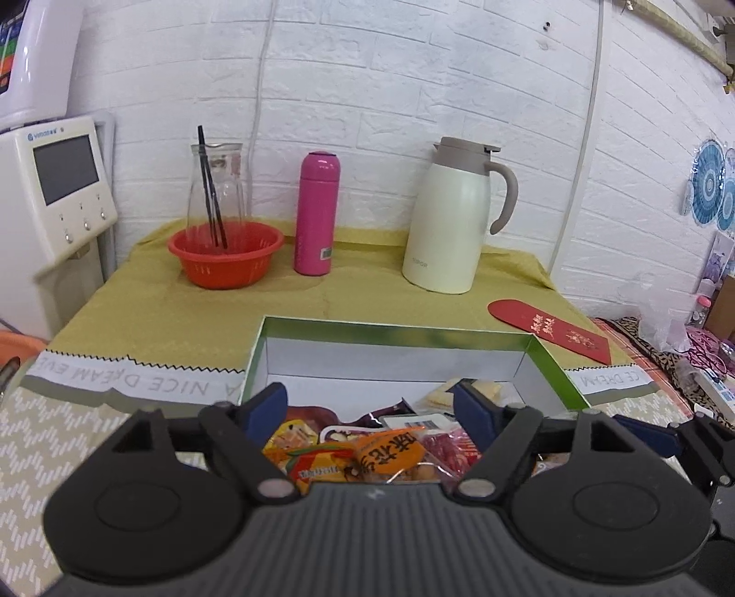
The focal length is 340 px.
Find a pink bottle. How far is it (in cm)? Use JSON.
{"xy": [320, 166], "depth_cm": 48.4}
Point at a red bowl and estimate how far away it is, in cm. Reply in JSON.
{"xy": [215, 272], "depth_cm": 43.9}
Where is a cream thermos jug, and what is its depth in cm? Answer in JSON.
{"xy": [450, 218], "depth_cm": 53.0}
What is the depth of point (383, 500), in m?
0.06
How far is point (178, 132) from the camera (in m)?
0.48
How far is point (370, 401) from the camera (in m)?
0.32
